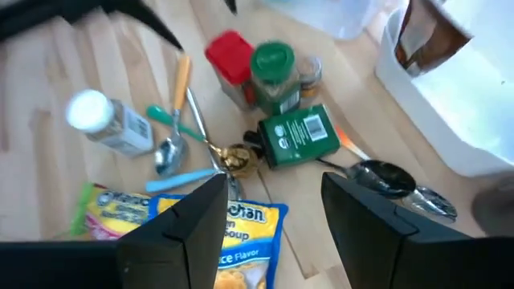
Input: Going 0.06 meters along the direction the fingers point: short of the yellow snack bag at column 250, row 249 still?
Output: yep
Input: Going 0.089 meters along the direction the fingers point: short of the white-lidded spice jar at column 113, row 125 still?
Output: yep
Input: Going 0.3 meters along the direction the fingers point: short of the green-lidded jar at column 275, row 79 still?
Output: nope
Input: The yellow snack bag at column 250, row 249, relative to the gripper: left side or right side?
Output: left
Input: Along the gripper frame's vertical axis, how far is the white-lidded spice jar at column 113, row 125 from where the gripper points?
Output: 0.026 meters down
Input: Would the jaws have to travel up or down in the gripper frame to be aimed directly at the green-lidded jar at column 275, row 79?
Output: up
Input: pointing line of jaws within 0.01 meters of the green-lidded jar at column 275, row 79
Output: nope
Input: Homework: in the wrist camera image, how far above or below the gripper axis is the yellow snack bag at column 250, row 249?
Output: 0.138 meters down
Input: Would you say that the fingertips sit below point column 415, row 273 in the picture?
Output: nope
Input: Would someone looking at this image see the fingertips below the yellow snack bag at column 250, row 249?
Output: nope
